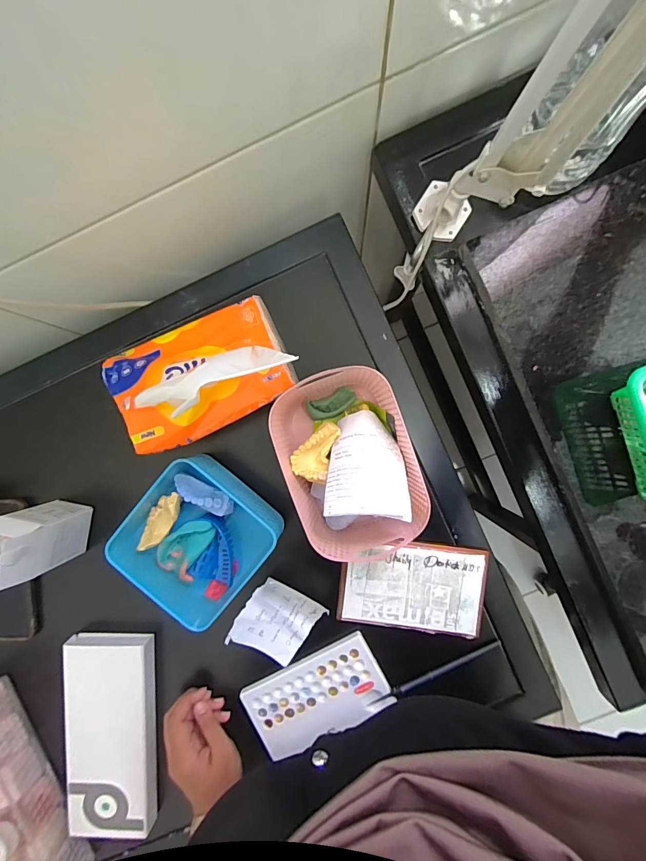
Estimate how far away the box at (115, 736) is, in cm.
44.4
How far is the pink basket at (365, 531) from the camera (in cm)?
39.3
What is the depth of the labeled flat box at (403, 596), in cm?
43.4
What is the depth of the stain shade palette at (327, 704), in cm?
44.3
